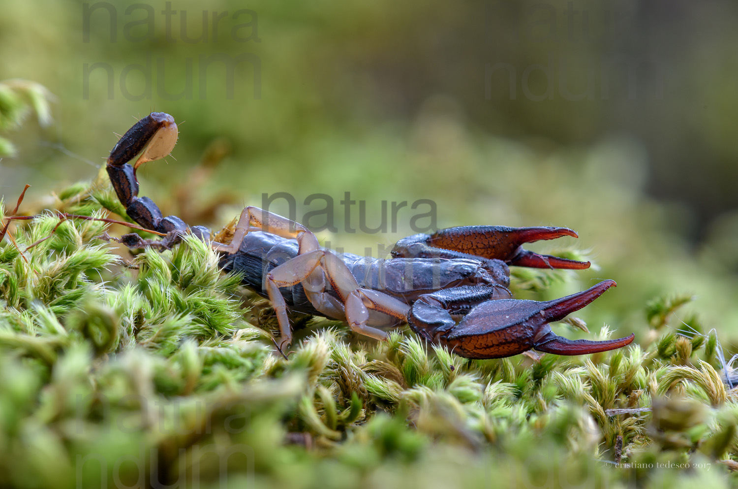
### What's the grasp width for the scorpion body at 368,286 in cm?
0.6 centimetres

### please estimate depth for the scorpion body at 368,286
Measure in cm.
3.4 centimetres

